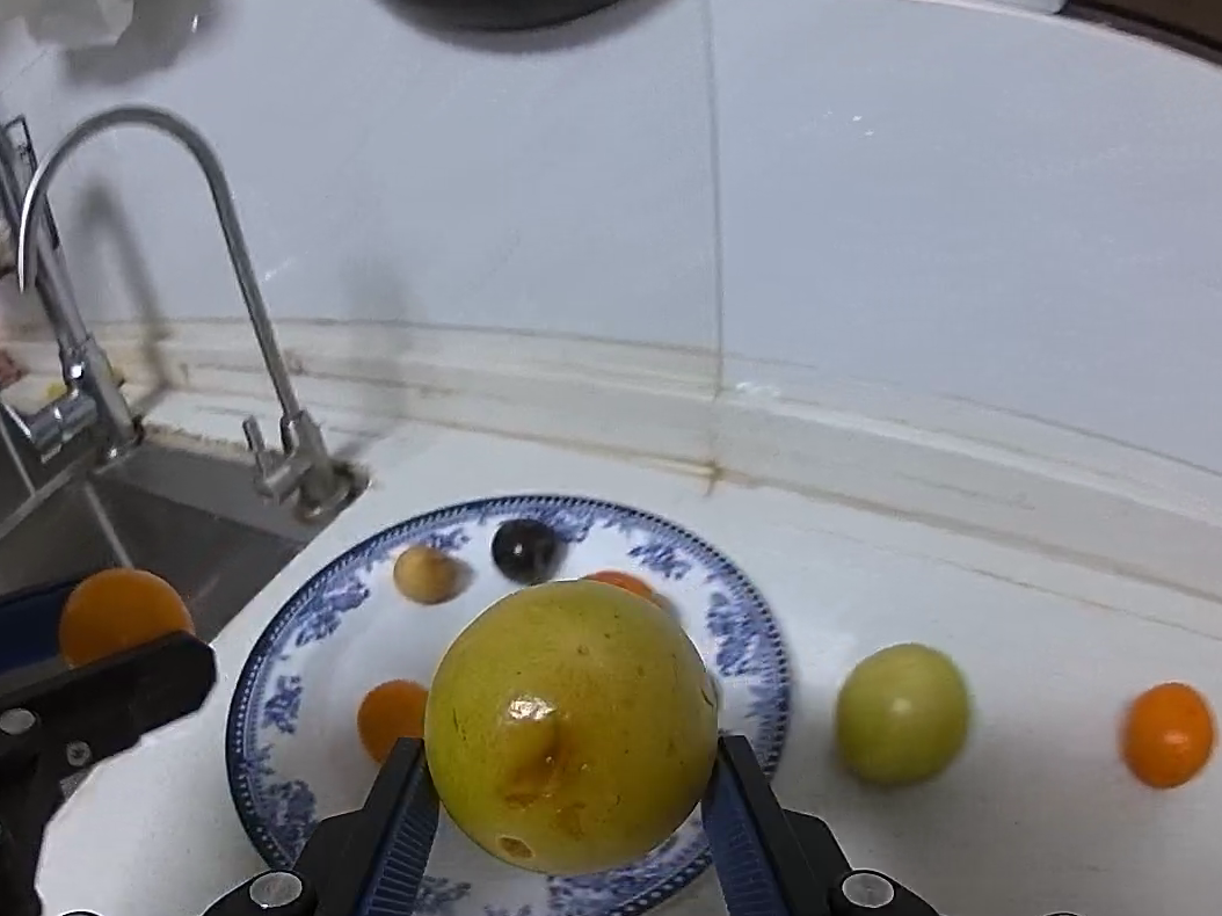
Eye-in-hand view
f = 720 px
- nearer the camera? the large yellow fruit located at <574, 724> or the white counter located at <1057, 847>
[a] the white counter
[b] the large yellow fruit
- b
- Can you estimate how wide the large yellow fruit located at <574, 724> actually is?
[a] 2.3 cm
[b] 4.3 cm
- b
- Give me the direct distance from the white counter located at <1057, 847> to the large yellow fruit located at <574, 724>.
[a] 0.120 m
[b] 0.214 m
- b
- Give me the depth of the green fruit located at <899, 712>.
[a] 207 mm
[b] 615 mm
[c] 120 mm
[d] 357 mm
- a
